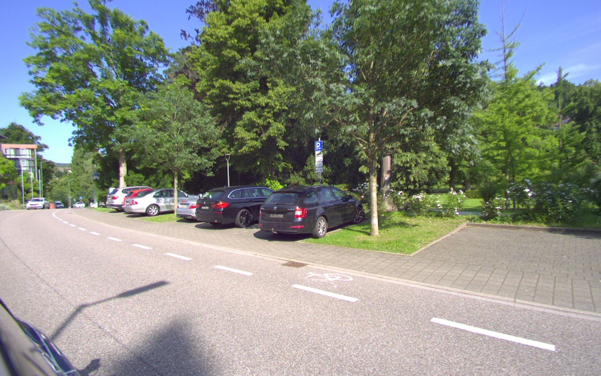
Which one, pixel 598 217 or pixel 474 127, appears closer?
pixel 474 127

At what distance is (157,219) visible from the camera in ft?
50.5

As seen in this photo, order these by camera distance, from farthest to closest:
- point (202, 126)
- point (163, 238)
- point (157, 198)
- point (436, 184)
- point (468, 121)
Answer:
point (436, 184)
point (157, 198)
point (202, 126)
point (163, 238)
point (468, 121)

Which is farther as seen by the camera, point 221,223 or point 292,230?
point 221,223

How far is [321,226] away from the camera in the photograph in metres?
8.84

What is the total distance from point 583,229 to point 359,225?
5.70m

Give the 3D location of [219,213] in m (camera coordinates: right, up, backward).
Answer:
(-2.76, -0.84, -10.75)

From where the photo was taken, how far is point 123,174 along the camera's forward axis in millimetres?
28642

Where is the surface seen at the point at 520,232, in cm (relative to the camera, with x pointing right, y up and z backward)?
(581, -113, -847)

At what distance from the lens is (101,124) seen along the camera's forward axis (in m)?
25.0

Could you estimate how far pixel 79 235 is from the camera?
36.9 feet

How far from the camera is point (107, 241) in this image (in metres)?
9.77

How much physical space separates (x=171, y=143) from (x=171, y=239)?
20.5 feet

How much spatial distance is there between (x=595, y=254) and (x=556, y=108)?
16964mm

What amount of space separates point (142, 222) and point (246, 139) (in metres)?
9.51

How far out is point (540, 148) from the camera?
19707mm

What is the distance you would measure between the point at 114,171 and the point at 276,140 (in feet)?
62.1

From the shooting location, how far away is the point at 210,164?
15.8 m

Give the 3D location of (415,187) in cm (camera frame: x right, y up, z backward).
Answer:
(731, 5, -2020)

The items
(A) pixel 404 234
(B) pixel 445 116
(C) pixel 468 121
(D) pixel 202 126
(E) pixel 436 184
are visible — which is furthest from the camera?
(E) pixel 436 184

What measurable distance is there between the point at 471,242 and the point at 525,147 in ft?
45.9

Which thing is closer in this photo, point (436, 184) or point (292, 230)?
point (292, 230)

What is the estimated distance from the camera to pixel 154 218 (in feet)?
51.9
